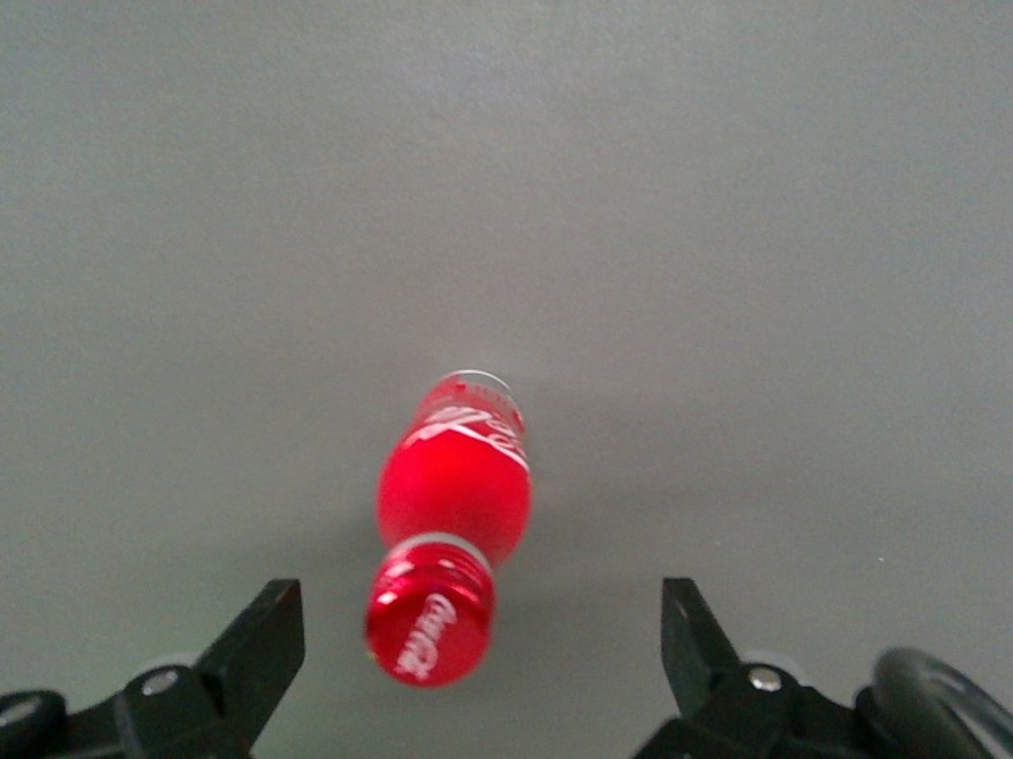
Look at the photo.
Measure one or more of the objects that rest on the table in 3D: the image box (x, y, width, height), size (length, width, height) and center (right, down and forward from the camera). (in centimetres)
- red Coca-Cola bottle: [366, 370, 164, 316], [4.2, 4.2, 19.3], [-1.5, 2.5, 21.4] cm

